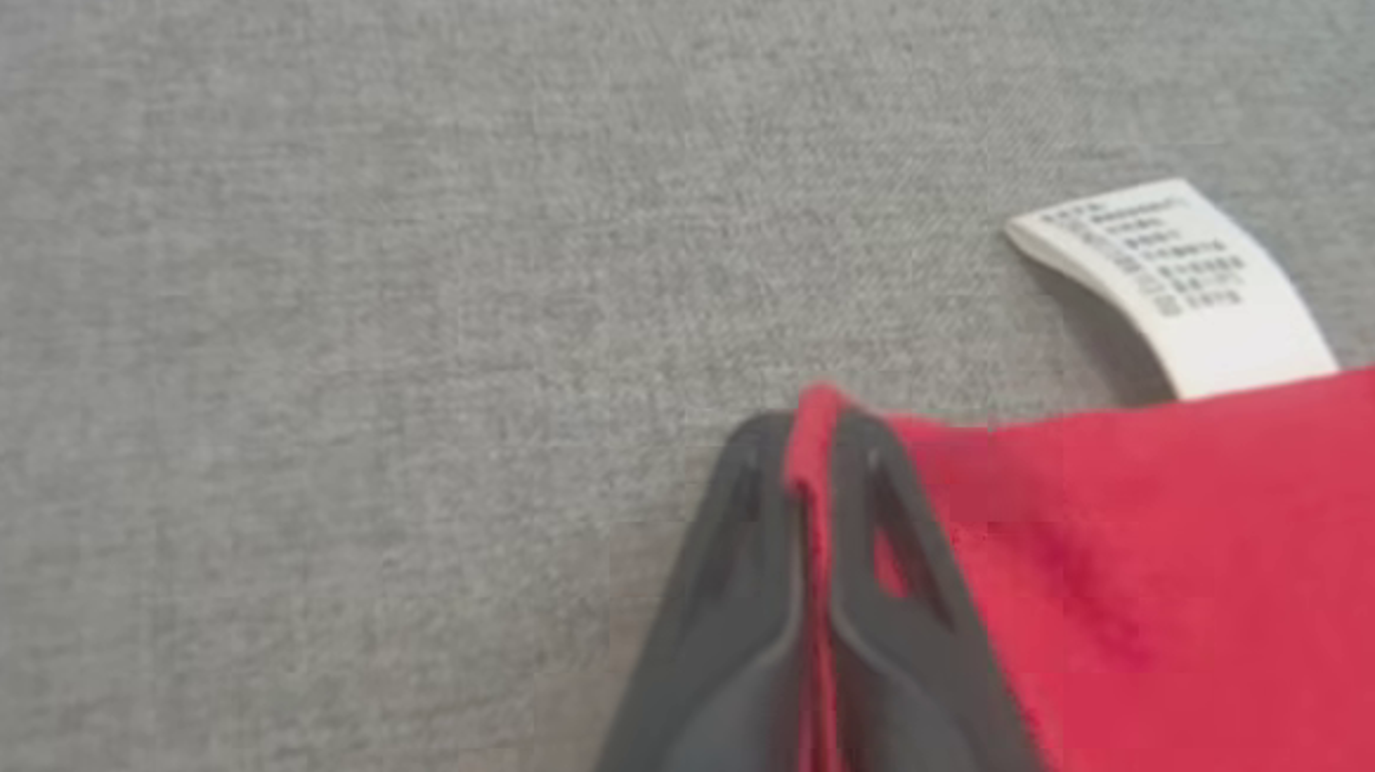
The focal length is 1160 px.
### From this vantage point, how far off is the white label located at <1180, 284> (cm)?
12.6 cm.

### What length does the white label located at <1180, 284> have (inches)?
1.2 in.

